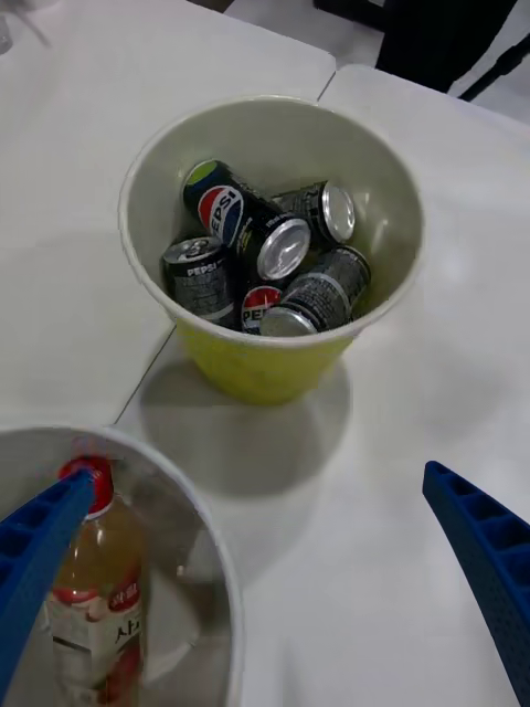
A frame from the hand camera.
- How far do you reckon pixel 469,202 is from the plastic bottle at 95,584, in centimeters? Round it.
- 61 cm.
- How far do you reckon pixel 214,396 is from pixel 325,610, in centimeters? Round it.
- 23 cm.
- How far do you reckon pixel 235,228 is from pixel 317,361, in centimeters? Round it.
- 12 cm.
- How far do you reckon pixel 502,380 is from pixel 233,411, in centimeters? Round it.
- 31 cm.
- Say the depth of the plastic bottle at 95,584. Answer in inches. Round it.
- 11 in.
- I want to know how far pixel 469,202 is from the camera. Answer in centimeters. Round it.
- 59 cm.
